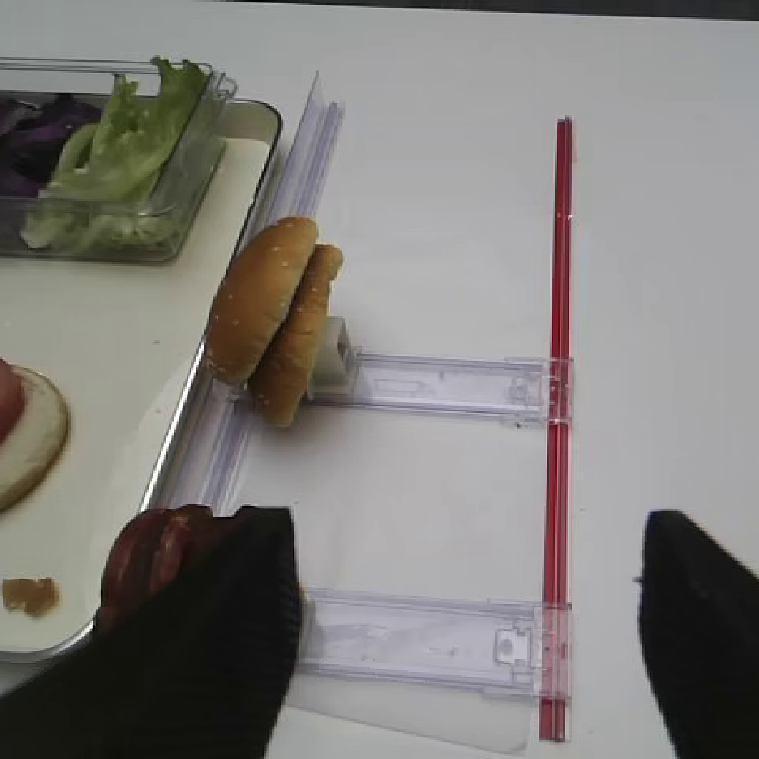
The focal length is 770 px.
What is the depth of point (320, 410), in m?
0.399
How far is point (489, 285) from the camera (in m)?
0.449
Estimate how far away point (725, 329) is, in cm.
42.8
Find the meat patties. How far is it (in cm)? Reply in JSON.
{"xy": [157, 552], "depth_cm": 29.1}
